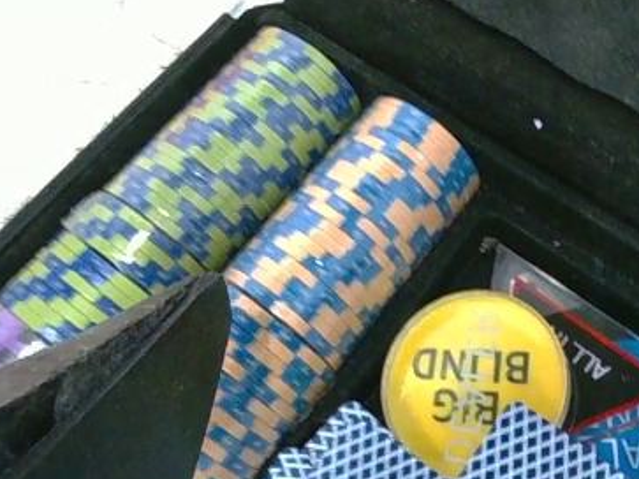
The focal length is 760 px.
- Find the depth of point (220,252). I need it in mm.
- roughly 213 millimetres
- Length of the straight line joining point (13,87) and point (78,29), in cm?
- roughly 3.1 centimetres
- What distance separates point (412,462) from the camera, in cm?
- roughly 19.1 centimetres
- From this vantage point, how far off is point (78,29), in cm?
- roughly 29.5 centimetres
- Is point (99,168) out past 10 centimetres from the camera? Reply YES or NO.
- YES
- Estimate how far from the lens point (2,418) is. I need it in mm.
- roughly 86 millimetres
